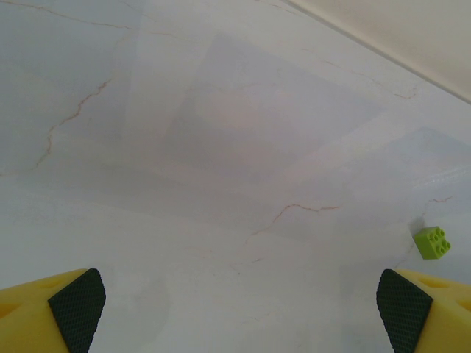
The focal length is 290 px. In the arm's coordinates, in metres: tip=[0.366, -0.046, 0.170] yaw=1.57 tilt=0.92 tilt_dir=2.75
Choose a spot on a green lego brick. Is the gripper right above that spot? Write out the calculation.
Green lego brick: pixel (430, 240)
Where the gripper would land: (153, 288)
Error right in the picture ≈ 0.328 m
Error up in the picture ≈ 0.052 m
Picture right, in the arm's axes = (cos(yaw), sin(yaw)) = (cos(1.57), sin(1.57)) = (0.001, 1.000)
Picture up, in the arm's axes = (-sin(yaw), cos(yaw)) = (-1.000, 0.001)
Move = error right · picture right + error up · picture up = 0.328 · (0.001, 1.000) + 0.052 · (-1.000, 0.001) = (-0.052, 0.328) m
New position = tip + move = (0.366, -0.046) + (-0.052, 0.328) = (0.314, 0.282) m
Length of the move = √((-0.052)² + 0.328²) = 0.332 m
Lined up (within 0.02 m)? 0.332 ≥ 0.02, so no
